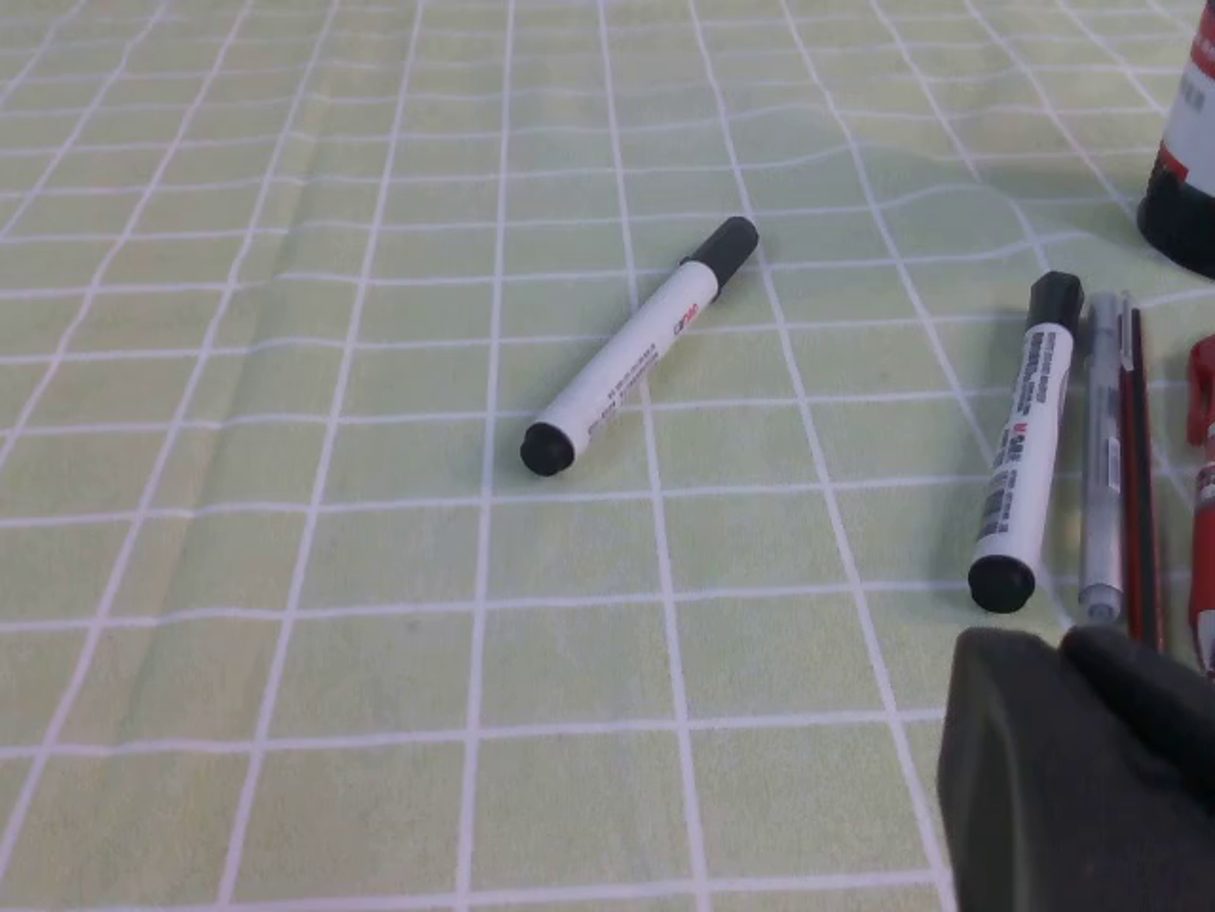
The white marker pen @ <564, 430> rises 1.6 centimetres from the work surface.
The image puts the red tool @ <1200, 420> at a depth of 33.1 centimetres.
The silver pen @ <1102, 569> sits 28.0 centimetres from the camera.
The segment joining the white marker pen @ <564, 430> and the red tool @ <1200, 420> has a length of 18.1 centimetres.
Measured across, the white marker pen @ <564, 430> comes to 1.5 centimetres.
